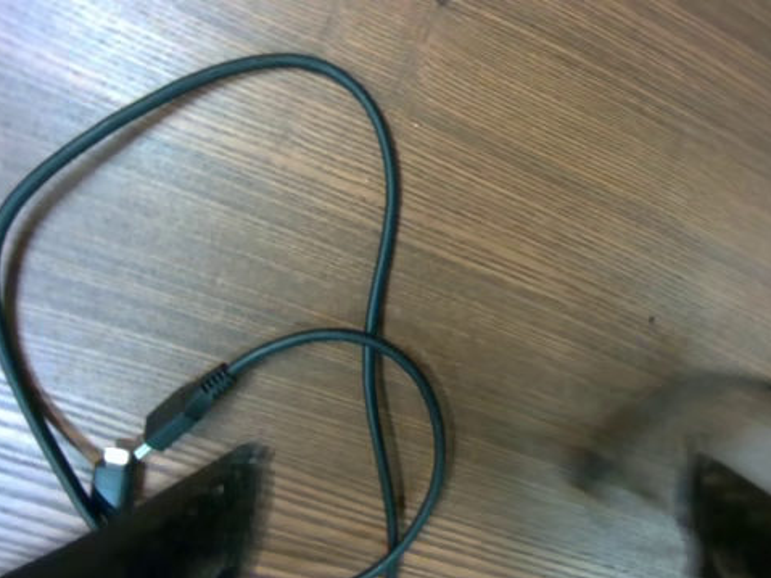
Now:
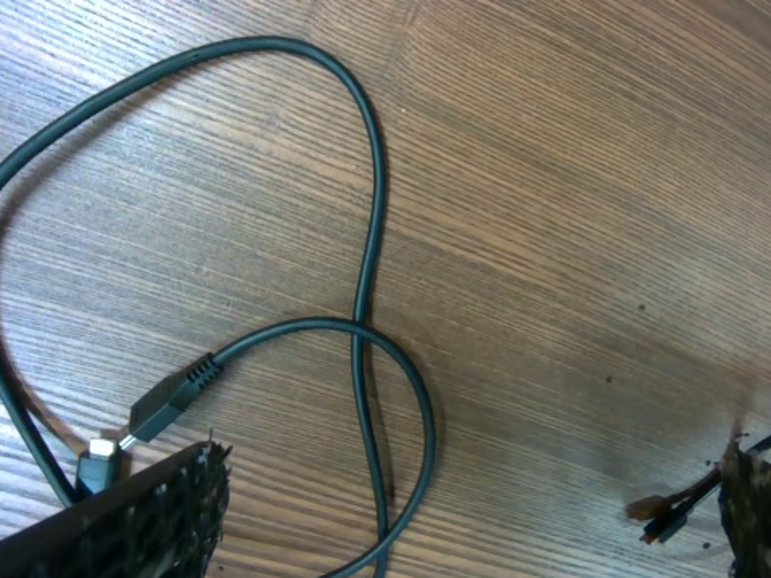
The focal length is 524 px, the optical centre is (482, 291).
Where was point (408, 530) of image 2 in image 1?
[417, 541]
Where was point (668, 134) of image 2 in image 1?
[678, 148]
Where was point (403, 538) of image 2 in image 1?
[412, 549]
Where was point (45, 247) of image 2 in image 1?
[66, 259]
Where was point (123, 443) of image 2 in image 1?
[137, 452]
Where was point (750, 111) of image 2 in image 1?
[760, 125]
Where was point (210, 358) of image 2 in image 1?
[224, 368]
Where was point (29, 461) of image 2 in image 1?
[46, 469]
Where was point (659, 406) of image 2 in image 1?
[669, 419]
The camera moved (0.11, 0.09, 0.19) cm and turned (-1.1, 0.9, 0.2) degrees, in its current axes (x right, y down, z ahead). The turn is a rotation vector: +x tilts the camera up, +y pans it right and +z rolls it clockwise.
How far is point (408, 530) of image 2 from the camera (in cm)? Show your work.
Same point in image 1: (417, 541)
Lens distortion: small
With the camera's turn undone = (417, 541) rotated by (1.1, -0.9, -0.2) degrees = (410, 529)
Shift in x = 410 - 408 = 2 px, too small to triangulate
Depth ≈ 26.8 cm
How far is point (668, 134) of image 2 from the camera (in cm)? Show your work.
Same point in image 1: (678, 148)
Lens distortion: small
With the camera's turn undone = (678, 148) rotated by (1.1, -0.9, -0.2) degrees = (669, 137)
Shift in y = 137 - 134 = 3 px, too small to triangulate
Depth ≈ 25.8 cm
